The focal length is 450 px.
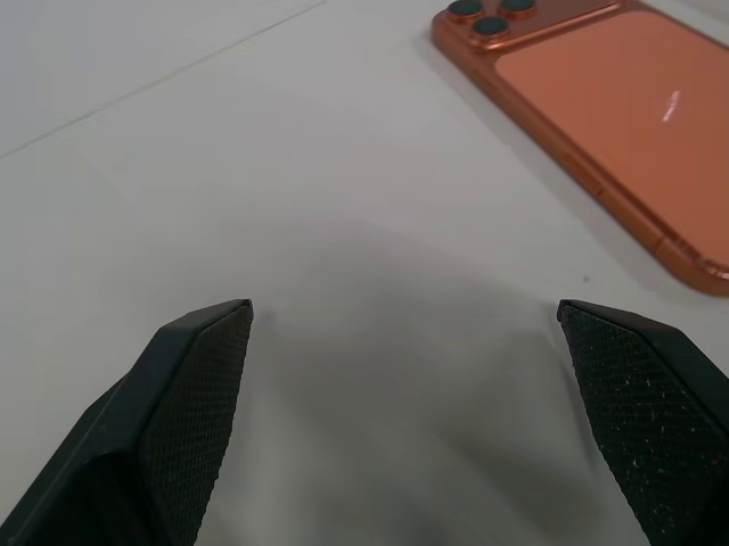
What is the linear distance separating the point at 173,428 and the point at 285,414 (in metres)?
0.040

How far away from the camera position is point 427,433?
0.095 metres

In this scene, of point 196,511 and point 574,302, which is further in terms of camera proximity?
point 574,302

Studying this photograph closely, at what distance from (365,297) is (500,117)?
8.2 centimetres

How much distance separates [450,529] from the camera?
8.5 centimetres

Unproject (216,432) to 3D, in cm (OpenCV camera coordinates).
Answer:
(-2.6, 2.8, 7.9)

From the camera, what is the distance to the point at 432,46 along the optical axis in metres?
0.180

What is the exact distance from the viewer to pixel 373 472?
9.2cm

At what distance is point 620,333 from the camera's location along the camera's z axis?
0.077 m

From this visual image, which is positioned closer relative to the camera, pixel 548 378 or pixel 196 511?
pixel 196 511

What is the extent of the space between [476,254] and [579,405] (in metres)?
0.044

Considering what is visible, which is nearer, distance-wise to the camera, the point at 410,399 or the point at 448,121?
the point at 410,399

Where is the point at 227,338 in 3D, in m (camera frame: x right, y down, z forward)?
(-0.026, 0.012, 0.086)

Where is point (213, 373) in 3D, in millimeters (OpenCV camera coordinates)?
(-26, 17, 78)

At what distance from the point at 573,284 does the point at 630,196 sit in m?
0.032

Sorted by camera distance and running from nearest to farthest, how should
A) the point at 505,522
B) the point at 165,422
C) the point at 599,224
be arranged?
1. the point at 165,422
2. the point at 505,522
3. the point at 599,224

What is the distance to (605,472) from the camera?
0.288 feet

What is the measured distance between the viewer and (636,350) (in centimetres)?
7.3

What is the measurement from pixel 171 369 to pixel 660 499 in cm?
7.4

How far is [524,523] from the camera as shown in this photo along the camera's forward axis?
0.084 m

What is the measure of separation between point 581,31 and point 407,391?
155 mm

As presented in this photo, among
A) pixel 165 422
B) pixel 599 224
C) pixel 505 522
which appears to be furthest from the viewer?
pixel 599 224

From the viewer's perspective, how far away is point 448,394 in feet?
0.327
